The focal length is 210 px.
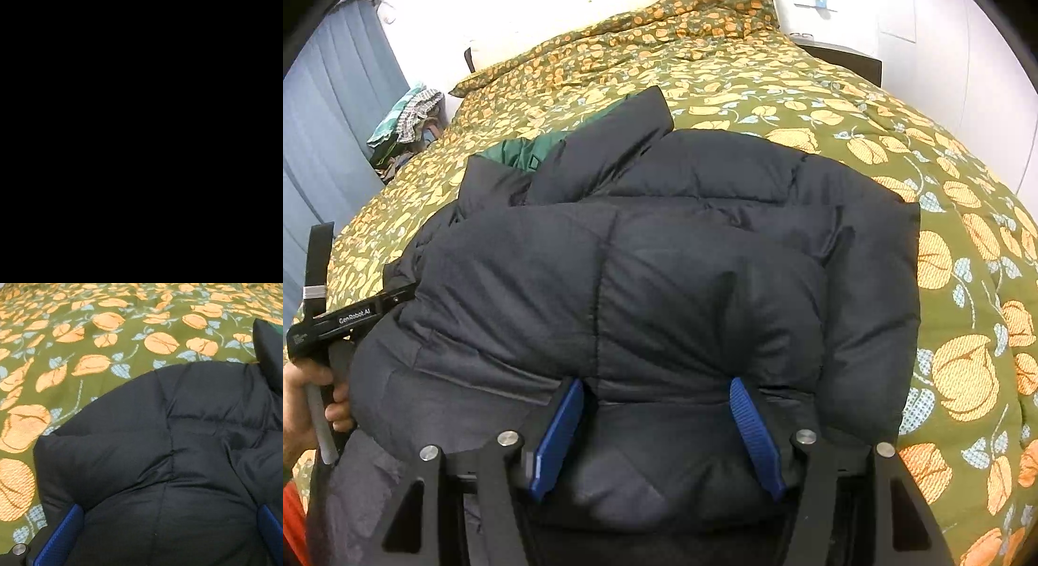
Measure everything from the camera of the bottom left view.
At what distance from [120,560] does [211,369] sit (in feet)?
0.425

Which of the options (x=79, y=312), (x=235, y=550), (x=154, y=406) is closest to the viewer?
(x=235, y=550)

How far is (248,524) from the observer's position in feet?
0.278

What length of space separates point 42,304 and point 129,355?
0.395m

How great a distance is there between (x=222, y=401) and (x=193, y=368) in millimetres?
35

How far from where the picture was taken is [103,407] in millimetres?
125

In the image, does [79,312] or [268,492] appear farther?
[79,312]

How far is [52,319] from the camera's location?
29.4 centimetres

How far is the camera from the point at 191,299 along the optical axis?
1.149 feet

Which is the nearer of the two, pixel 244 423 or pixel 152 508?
pixel 152 508

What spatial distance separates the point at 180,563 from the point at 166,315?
0.289 m

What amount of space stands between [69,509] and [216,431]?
8.8 cm

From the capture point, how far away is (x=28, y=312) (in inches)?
14.78

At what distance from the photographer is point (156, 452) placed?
101 millimetres

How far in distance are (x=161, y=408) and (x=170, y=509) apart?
5.7cm

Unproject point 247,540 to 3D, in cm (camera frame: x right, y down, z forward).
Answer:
(5.1, 5.6, 7.9)

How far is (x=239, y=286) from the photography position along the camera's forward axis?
0.543 m

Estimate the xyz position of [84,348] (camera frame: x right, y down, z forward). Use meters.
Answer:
(-0.064, -0.083, 0.210)

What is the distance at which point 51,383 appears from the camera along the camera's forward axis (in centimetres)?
17.6

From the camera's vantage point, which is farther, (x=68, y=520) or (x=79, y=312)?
(x=79, y=312)

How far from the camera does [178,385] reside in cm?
12.9

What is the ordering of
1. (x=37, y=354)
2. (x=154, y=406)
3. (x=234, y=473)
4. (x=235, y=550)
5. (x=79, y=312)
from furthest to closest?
(x=79, y=312)
(x=37, y=354)
(x=154, y=406)
(x=234, y=473)
(x=235, y=550)

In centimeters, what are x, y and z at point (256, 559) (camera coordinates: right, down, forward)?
(5.3, 6.3, 7.0)
